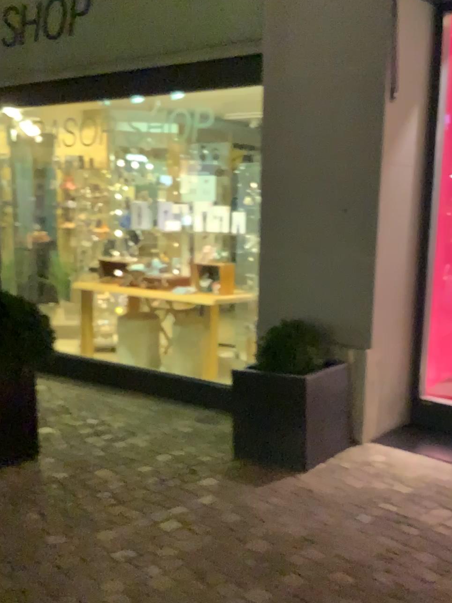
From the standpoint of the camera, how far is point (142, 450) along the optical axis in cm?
431

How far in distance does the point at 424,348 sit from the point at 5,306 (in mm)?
2554

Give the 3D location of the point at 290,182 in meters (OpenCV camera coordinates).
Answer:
(0.40, -0.73, 4.68)

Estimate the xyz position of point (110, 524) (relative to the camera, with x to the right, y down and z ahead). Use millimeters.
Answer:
(-510, 987, 3309)

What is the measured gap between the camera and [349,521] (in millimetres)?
3311

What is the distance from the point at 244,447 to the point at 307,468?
0.37 meters

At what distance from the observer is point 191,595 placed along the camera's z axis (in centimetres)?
268

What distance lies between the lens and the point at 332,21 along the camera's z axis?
4.37 m

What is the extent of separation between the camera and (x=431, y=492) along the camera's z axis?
3.60 metres

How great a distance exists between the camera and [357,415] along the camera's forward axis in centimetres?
442

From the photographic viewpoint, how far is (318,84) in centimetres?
445

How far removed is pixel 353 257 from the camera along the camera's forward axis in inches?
174

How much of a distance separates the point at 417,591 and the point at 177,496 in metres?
1.34

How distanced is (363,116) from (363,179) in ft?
1.14

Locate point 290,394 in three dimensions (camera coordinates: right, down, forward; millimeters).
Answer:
(346, 499, 4027)

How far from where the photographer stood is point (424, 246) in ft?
15.7
